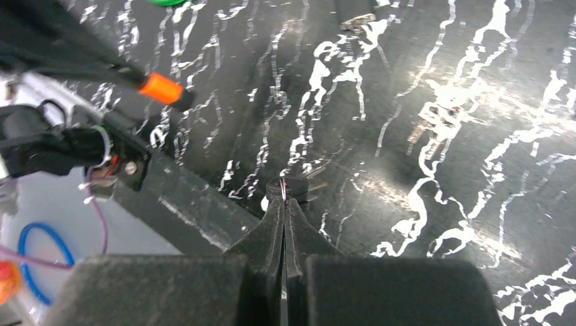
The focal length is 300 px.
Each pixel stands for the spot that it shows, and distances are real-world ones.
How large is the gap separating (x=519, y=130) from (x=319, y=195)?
189 millimetres

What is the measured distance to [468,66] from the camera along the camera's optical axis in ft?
0.83

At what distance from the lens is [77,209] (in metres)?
0.54

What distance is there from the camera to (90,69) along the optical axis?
0.24m

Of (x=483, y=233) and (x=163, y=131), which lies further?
(x=163, y=131)

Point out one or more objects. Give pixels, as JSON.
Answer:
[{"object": "key", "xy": [284, 188]}]

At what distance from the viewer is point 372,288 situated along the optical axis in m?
0.03

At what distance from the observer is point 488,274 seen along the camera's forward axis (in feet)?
0.86

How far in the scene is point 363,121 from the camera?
0.30 metres

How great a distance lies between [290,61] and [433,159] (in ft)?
0.59

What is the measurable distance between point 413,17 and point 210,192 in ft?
1.00

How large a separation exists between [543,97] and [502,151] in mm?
50

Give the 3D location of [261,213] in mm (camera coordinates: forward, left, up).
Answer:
(363, 33, -59)

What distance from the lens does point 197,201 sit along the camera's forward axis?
40.9 centimetres

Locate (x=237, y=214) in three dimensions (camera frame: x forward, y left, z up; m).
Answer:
(0.381, 0.066, -0.063)

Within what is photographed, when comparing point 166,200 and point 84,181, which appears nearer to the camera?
point 166,200

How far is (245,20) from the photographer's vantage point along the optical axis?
344 millimetres

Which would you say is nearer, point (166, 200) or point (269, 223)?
point (269, 223)
